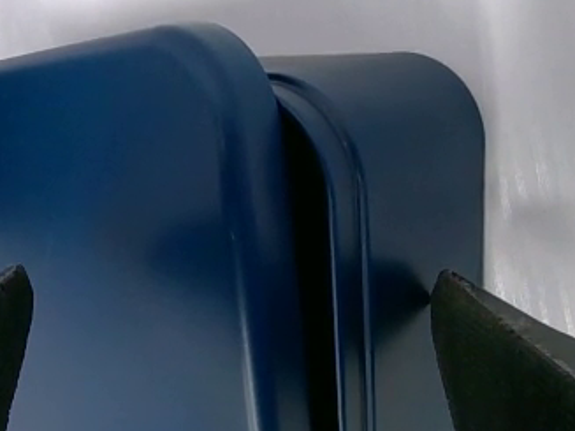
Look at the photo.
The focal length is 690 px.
What's the camera's distance to the lid at pixel <99, 312>?
6.8 in
Left or right: which way must the jaws travel to line up with the lid at pixel <99, 312>?
Left
